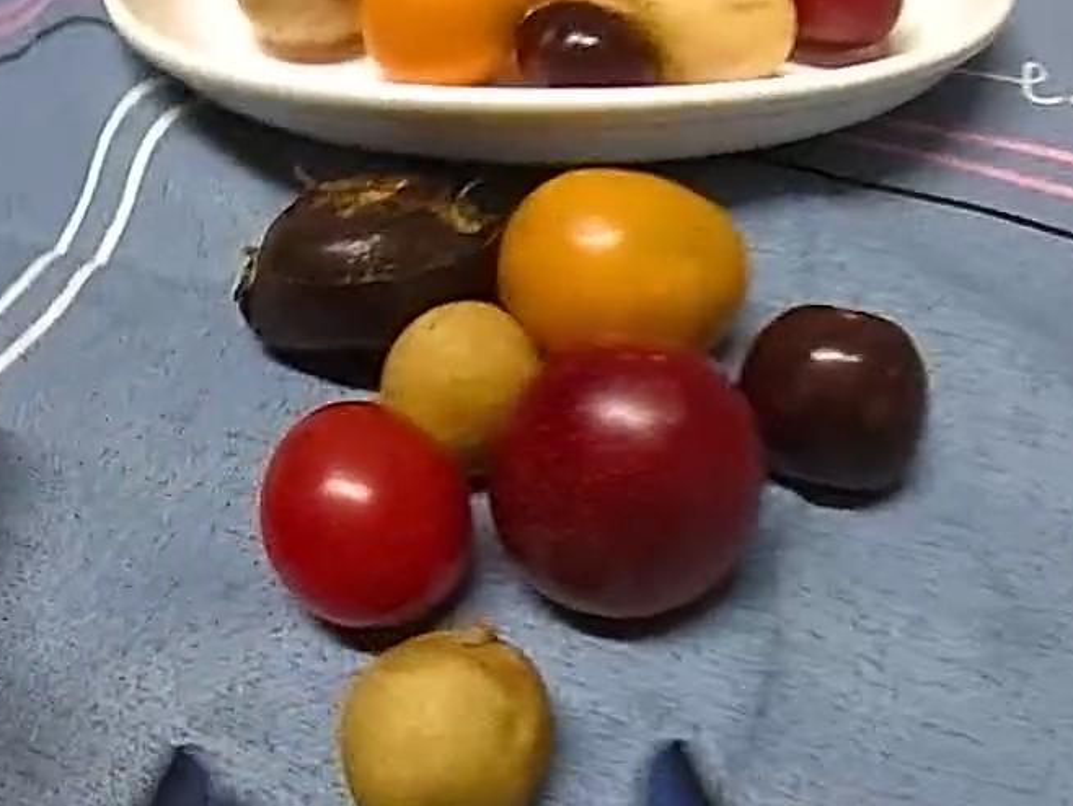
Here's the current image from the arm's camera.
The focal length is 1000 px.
To check whether a tray fits between them, you run a ruler from the red tomato at pixel x=367, y=513 toward the red apple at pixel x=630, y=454. Which way in the picture does it point, left or right? Answer: right
With pixel rows counted downward from the top edge, which has the smaller row number, the red tomato at pixel x=367, y=513 or the pale yellow fruit at pixel x=449, y=718? Answer: the red tomato
To drag the red tomato at pixel x=367, y=513 away from the red apple, should I pull it rightward in the picture? Answer: no
